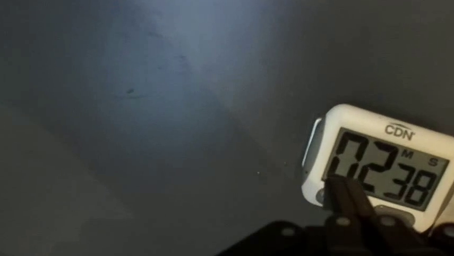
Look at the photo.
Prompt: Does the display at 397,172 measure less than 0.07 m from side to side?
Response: Yes.

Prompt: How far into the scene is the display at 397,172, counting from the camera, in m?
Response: Approx. 0.219 m.

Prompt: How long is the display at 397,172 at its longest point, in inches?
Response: Approx. 2.4 in.

